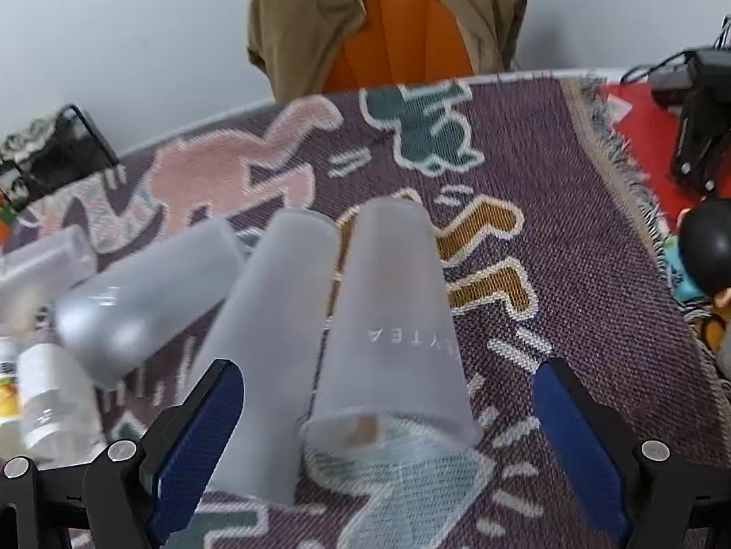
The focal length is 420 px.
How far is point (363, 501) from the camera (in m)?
0.21
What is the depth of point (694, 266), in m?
0.21
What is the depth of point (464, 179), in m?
0.35
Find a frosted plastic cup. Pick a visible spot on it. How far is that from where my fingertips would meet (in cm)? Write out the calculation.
Where the fingertips would meet: at (390, 368), depth ≈ 12.9 cm
Frosted plastic cup: at (389, 365), depth ≈ 17.9 cm
Forward = object depth − fingertip depth = 17.9 − 12.9 = 5.0 cm
Right of the fingertips ≈ 0.0 cm
Down from the fingertips ≈ 1.3 cm
Straight-line distance = √(forward² + right² + down²) = √(5.0² + 0.0² + 1.3²) = 5.2 cm
